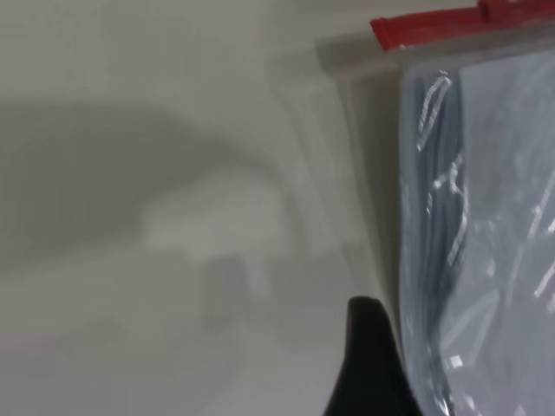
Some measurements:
Query: The spot at (59, 74) is less than 35 cm from camera, true?
Result: Yep
Query: Range to the spot at (233, 329)?
Result: Approximately 17.6 cm
Query: Estimate depth: the spot at (139, 107).
Result: Approximately 16.2 cm
